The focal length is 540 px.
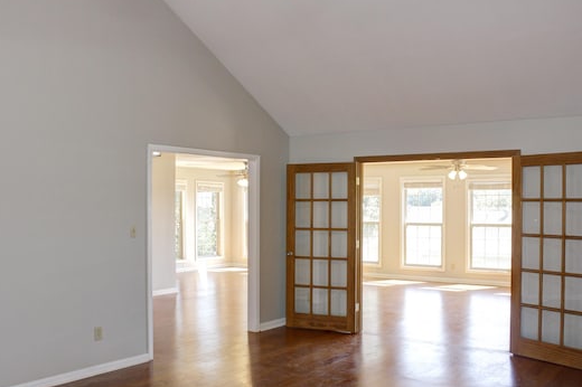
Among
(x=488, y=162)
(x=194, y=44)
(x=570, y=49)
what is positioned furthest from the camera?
(x=488, y=162)

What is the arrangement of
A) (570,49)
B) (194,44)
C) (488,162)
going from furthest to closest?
(488,162), (194,44), (570,49)

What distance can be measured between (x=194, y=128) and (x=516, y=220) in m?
3.41

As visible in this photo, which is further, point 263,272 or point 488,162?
point 488,162

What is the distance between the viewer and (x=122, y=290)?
4957mm

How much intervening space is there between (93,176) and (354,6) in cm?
269

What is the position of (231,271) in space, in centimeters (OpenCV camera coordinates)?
(-136, 176, 1226)

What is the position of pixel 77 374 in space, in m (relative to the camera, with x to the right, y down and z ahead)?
(-1.81, 1.53, 4.58)

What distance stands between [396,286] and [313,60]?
5.66m

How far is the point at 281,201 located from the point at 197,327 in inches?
72.5

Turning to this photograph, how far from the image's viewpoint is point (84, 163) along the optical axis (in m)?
4.66

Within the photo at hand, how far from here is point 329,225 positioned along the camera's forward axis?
6.62 m

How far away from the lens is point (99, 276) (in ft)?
15.6

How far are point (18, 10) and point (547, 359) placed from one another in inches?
217

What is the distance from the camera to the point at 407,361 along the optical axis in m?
5.11

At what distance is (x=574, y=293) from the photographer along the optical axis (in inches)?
197

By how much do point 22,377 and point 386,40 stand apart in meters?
4.18

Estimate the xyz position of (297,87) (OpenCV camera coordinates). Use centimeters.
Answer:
(7, -118, 607)

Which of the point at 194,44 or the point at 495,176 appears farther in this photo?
the point at 495,176

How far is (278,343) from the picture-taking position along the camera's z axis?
228 inches

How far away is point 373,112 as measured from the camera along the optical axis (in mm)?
6093

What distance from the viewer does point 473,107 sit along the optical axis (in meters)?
5.53

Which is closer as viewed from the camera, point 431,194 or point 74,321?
point 74,321
